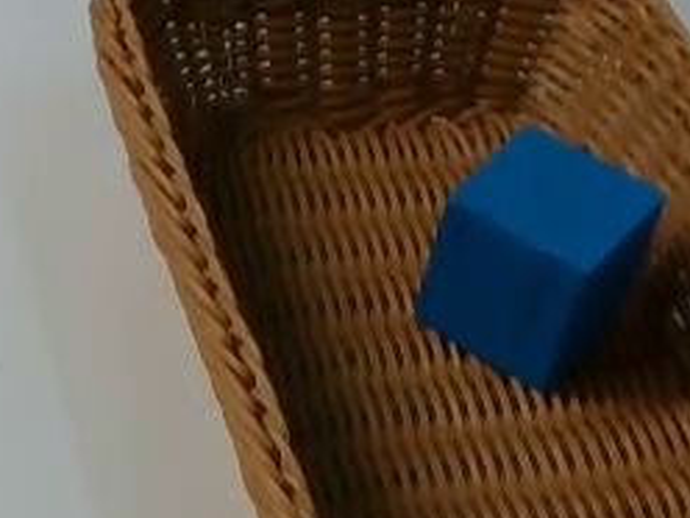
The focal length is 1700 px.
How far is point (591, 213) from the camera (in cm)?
51.2
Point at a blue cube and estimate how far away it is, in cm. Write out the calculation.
Position in the image: (543, 238)
Edges: (481, 358), (586, 155)
Size in the image = √((586 - 481)² + (358 - 155)²) = 229 px
True size ≈ 6.9 cm
Depth = focal length · true size / size in the image = 1700 · 6.9 / 229 = 51.2 cm
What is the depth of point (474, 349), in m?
0.54
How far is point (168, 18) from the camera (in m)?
0.58
